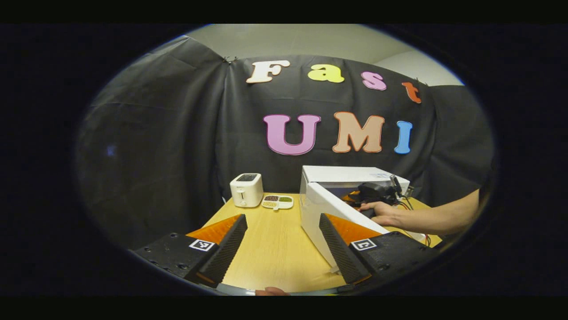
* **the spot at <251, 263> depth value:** 31.8cm.
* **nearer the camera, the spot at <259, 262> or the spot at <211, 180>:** The spot at <259, 262>.
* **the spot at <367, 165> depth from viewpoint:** 76.4cm.
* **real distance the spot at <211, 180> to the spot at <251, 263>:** 63.0cm.
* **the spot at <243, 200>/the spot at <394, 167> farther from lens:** The spot at <394, 167>.
